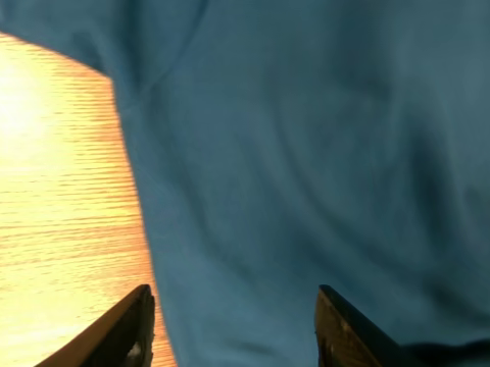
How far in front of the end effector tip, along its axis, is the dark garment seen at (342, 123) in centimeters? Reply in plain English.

Ignoring sideways offset, the dark garment is ahead of the fingertips along the gripper's pointing direction by 13.3 cm.

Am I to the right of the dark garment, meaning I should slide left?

No.

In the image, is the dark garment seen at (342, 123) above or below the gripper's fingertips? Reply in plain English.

The dark garment seen at (342, 123) appears above the gripper's fingertips in the image.

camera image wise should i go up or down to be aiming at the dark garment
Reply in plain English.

In the camera picture, the jaws need to travel toward the dark garment by going up.

